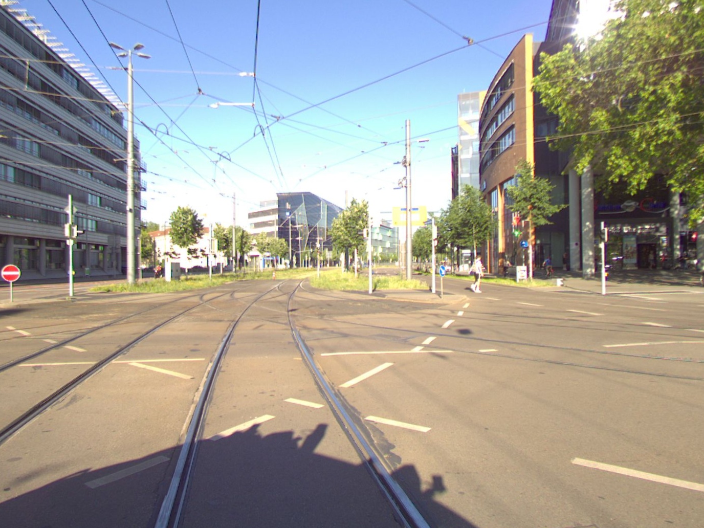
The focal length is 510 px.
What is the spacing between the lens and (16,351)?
899 centimetres

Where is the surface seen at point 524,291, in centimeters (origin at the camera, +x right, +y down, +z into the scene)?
(1124, 177, 3500)

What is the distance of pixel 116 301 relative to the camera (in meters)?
23.2

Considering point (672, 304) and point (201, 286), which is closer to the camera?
point (672, 304)

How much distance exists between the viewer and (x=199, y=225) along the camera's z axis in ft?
131

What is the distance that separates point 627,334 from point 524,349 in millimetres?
3420

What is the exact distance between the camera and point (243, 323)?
1422cm

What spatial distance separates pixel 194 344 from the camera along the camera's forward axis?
10066mm

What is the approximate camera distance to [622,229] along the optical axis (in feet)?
164

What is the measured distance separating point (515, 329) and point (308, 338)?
5.37 m

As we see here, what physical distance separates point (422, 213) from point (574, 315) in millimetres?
40362

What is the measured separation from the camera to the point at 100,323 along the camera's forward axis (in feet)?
46.5

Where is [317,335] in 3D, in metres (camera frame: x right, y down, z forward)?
(-0.82, 1.60, 11.81)

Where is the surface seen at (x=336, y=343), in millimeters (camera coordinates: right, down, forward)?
(-346, 1602, 10677)

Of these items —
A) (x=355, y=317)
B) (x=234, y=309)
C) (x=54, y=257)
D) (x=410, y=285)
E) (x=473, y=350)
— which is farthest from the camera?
(x=54, y=257)

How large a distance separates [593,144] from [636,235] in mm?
21259

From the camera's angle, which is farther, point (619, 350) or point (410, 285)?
point (410, 285)

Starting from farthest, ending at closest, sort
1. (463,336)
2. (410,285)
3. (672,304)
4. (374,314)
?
(410,285) → (672,304) → (374,314) → (463,336)

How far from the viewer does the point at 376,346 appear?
10.1 meters

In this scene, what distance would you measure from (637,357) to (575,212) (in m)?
42.9

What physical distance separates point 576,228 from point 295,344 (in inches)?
1741

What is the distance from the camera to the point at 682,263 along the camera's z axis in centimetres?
4603

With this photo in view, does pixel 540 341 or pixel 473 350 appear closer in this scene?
pixel 473 350
